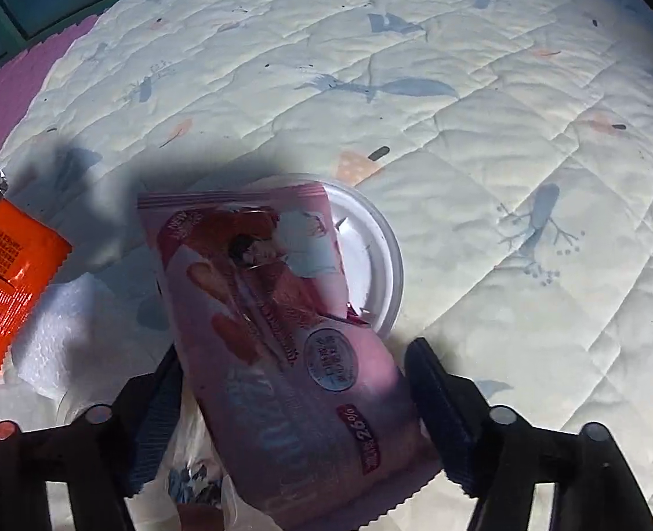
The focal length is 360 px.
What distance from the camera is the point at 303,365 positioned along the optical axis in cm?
9.1

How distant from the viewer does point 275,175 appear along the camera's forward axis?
189 millimetres

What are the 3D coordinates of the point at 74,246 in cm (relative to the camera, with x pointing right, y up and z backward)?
(-16.4, 1.1, -19.2)

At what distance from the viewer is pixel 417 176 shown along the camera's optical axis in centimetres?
17.8

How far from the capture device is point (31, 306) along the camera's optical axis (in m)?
0.090

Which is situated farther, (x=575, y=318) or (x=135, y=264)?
(x=135, y=264)

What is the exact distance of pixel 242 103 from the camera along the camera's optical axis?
22.0 cm

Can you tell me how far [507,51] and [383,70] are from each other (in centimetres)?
10.7

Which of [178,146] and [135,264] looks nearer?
[135,264]

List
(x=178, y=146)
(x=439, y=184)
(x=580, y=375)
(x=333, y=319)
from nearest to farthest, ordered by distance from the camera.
(x=333, y=319) < (x=580, y=375) < (x=439, y=184) < (x=178, y=146)

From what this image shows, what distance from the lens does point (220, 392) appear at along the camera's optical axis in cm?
8.3

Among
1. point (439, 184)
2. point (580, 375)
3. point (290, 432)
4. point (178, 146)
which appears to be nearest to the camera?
point (290, 432)

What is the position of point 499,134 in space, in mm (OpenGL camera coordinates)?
(103, 75, -183)

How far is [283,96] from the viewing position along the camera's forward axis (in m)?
0.217

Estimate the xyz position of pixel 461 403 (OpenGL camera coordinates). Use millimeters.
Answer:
(34, -34, -79)

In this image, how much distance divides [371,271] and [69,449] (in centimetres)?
13.3

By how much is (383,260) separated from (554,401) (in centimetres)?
10.0

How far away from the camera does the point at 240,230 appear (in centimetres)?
12.2

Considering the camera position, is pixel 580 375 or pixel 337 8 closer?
pixel 580 375

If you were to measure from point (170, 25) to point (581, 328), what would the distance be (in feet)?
1.439

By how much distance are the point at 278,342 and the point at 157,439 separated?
0.042m

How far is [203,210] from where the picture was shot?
12.4 cm

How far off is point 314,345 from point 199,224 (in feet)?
0.194
